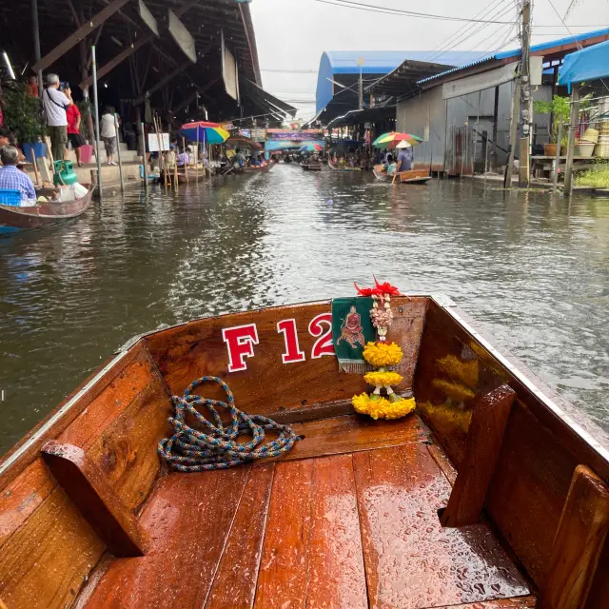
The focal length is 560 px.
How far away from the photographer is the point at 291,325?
2904mm

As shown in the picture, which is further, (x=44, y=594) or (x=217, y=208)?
(x=217, y=208)

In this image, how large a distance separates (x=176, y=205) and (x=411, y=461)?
1245cm

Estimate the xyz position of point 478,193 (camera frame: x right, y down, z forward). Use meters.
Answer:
(4.76, -3.04, 15.42)

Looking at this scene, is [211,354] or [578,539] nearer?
[578,539]

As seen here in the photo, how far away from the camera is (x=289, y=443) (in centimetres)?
262

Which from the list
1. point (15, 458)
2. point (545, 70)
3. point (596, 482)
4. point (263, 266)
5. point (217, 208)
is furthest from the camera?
point (545, 70)

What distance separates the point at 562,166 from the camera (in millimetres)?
16406

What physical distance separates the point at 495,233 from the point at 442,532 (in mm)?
7893

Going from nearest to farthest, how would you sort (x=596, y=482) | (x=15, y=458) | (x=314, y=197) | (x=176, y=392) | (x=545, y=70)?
(x=596, y=482), (x=15, y=458), (x=176, y=392), (x=314, y=197), (x=545, y=70)

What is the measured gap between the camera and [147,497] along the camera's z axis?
2287mm

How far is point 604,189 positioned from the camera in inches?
537

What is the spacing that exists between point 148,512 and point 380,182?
20203 millimetres

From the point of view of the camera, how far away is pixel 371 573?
1.78 m

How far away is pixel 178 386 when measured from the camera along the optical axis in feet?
9.06

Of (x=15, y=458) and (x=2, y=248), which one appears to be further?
(x=2, y=248)

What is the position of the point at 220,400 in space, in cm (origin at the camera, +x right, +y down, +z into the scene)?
(-43, 49, 286)

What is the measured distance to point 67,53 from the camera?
1784 centimetres

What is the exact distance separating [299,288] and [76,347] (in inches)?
94.7

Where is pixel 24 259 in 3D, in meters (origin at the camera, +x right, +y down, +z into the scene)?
(-3.66, -0.59, 7.35)

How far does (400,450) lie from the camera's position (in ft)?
8.30

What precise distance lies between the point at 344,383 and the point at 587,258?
5.36 metres

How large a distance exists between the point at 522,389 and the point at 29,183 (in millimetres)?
8921
